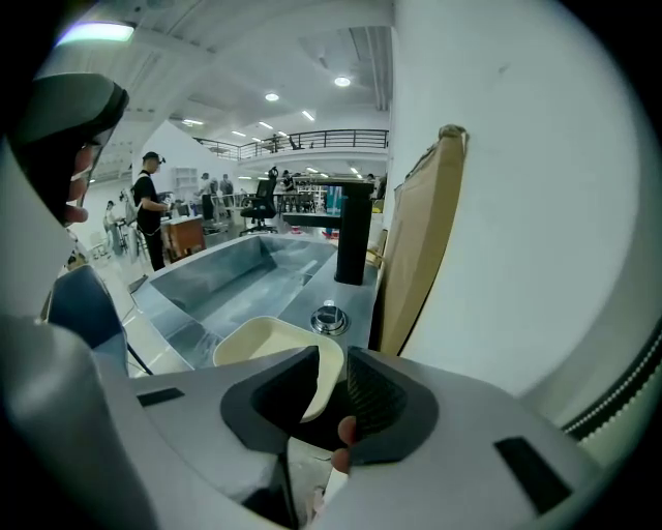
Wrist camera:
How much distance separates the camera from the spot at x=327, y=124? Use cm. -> 429.8 centimeters.
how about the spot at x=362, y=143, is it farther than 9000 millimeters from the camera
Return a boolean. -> False
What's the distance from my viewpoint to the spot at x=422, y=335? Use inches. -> 4.2 inches.
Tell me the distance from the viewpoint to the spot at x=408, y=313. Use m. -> 0.127 meters.
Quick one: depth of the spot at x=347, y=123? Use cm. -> 431.7 centimeters.
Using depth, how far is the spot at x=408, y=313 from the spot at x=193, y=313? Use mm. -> 484 millimeters.
